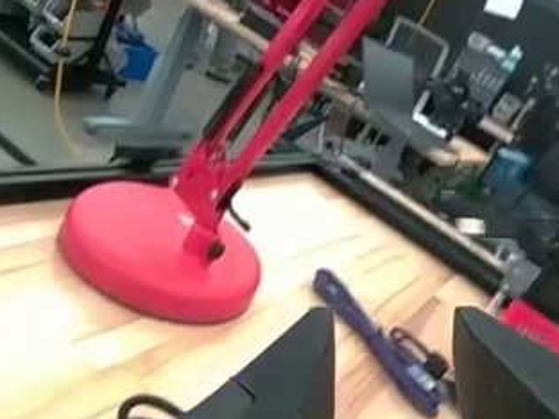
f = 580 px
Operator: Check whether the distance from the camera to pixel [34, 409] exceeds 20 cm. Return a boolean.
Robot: True
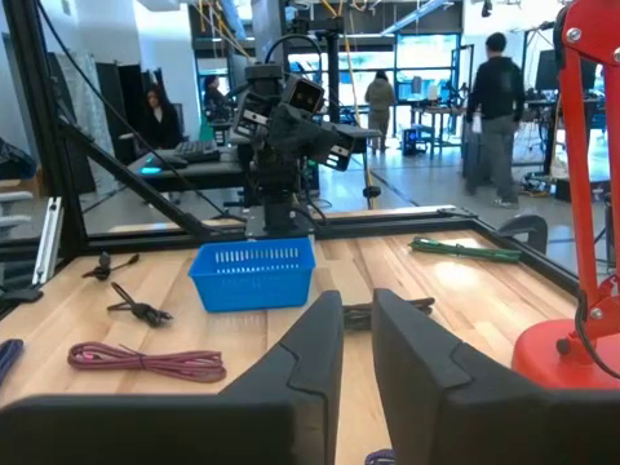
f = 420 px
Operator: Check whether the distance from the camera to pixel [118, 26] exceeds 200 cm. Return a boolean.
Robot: True
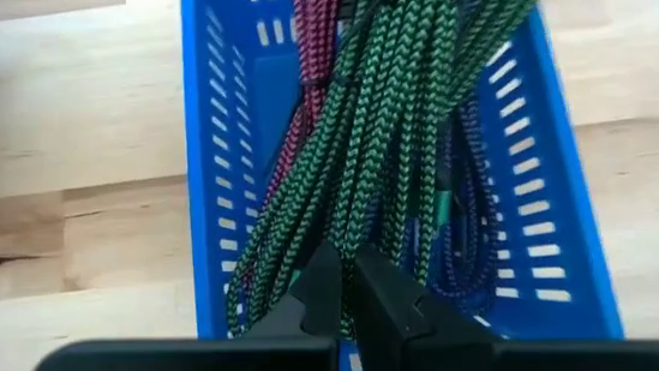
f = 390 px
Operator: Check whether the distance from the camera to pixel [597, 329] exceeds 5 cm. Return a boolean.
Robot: True
